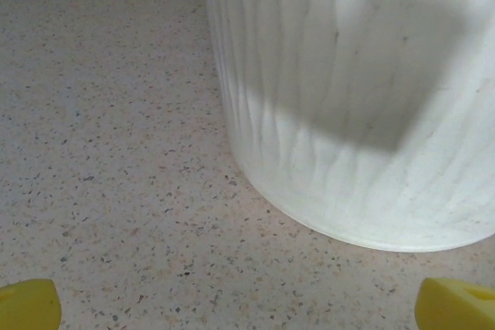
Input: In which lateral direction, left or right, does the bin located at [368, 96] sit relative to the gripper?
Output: right
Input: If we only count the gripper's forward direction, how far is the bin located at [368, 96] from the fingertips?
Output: 5.3 cm
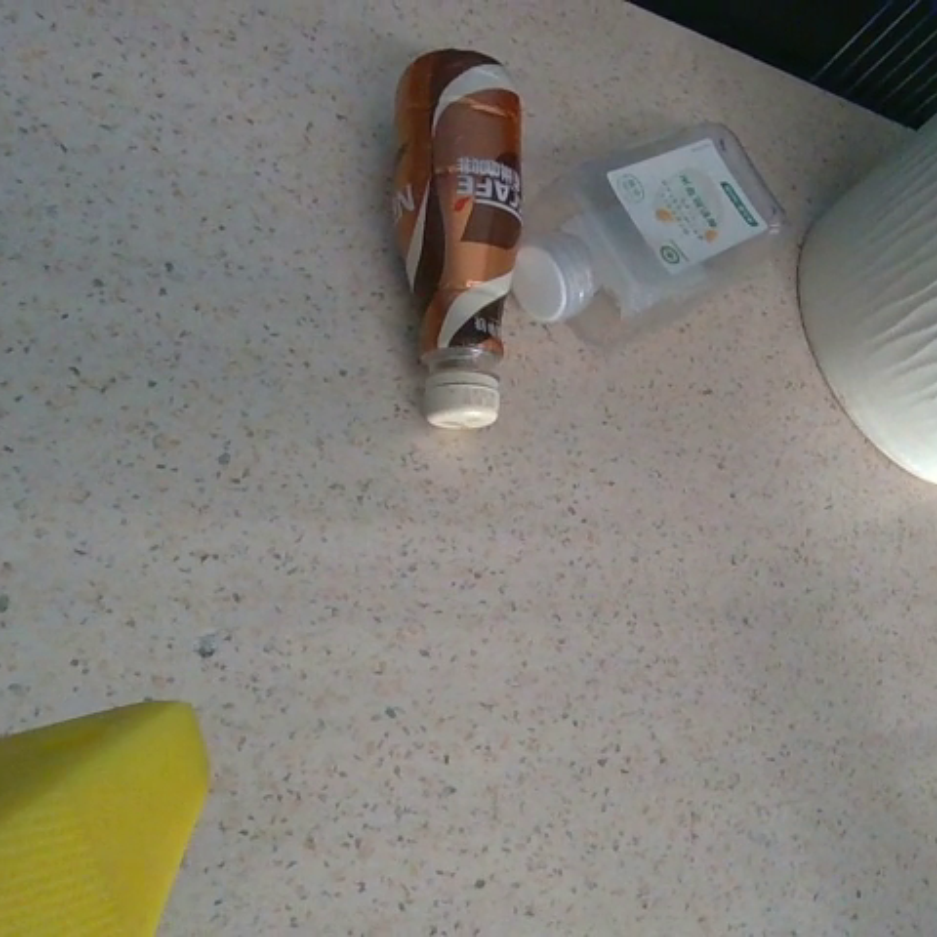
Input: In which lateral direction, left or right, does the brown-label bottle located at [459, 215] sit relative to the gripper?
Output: left
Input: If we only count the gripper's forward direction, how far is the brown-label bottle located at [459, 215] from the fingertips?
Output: 26.5 cm
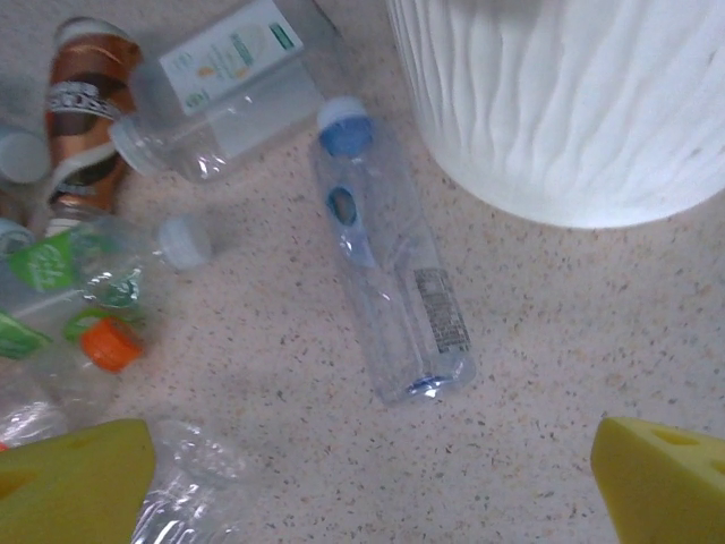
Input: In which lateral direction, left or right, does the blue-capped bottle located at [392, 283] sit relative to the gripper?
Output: right
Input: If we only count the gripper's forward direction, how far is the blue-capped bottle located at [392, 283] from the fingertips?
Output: 16.9 cm
